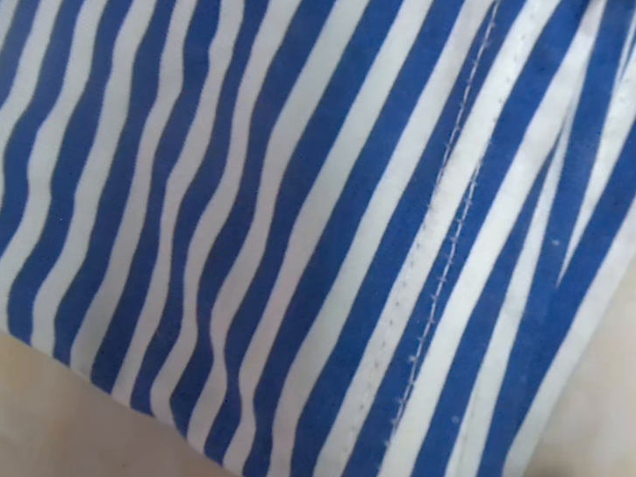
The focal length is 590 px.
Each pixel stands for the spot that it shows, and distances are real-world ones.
The distance separating pixel [564, 153] and pixel [576, 341] is roughly 30 millimeters.
How much farther pixel [125, 304] is than pixel [303, 0] from the camera: 24 millimeters.
The actual distance between pixel [510, 369] and pixel [109, 293] is close to 79 millimeters.
Pixel [109, 293] is at a depth of 125 millimeters.
